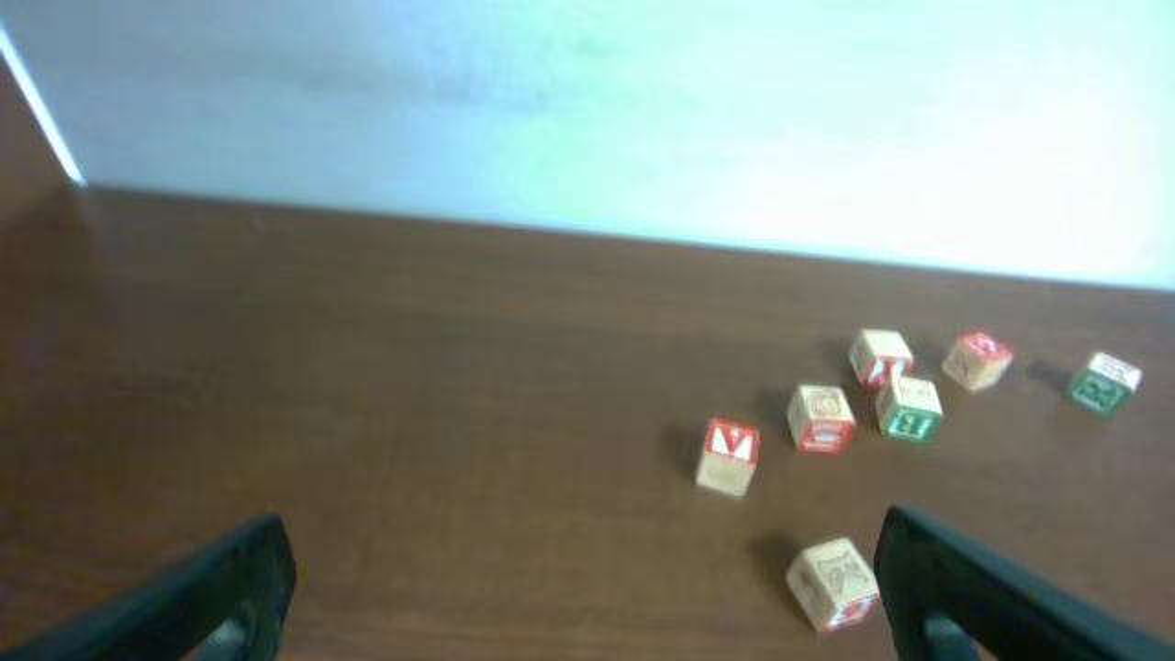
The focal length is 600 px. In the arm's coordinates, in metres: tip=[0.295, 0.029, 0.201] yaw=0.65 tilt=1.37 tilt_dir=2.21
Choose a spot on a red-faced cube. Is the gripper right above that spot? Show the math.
Red-faced cube: pixel (821, 423)
Going straight down, the gripper lands: below the picture
Offset right in the picture ~ 0.162 m
Offset up in the picture ~ 0.212 m
Picture right, in the arm's axes = (cos(yaw), sin(yaw)) = (cos(0.65), sin(0.65)) = (0.796, 0.605)
Picture up, in the arm's axes = (-sin(yaw), cos(yaw)) = (-0.605, 0.796)
Move = offset right * picture right + offset up * picture up = 0.162 * (0.796, 0.605) + 0.212 * (-0.605, 0.796) = (0.001, 0.267) m
New position = tip + move = (0.295, 0.029) + (0.001, 0.267) = (0.296, 0.296) m
Distance to move = sqrt(0.001**2 + 0.267**2) = 0.267 m
Lined up (within 0.02 m)? 0.267 >= 0.02, so no
